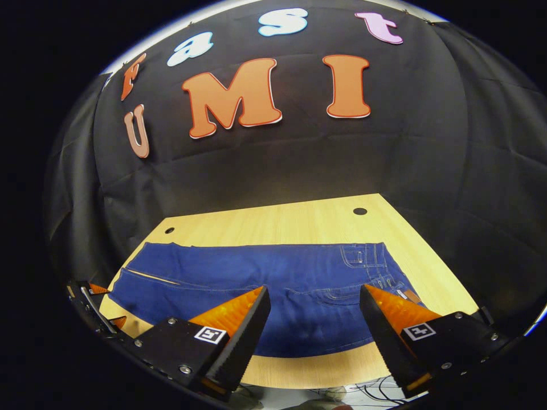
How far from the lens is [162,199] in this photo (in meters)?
0.726

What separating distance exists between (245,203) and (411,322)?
680mm

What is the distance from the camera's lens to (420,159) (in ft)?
1.576

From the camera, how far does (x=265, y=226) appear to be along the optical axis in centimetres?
59.9

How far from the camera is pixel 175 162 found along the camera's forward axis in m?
0.621

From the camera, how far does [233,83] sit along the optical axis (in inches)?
17.63

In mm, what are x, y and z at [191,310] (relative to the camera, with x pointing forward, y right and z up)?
(307, -195, -252)

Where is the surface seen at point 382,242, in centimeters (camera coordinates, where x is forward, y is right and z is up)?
(40.4, 28.1, -11.2)

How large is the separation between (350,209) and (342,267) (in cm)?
30.5

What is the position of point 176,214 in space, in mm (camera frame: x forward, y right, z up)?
(770, -462, -48)

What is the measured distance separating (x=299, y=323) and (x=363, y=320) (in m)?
0.114

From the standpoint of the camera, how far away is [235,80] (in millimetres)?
439

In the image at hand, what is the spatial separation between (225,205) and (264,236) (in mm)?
260

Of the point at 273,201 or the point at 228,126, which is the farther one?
the point at 273,201

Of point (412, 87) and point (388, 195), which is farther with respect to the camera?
point (388, 195)

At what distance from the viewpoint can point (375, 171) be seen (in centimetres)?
58.3

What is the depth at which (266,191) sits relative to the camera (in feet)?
2.205

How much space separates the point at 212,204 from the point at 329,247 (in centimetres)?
50.5

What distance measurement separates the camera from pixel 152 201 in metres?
0.734

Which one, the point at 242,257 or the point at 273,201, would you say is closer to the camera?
the point at 242,257

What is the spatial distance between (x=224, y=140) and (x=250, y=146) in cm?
9.7
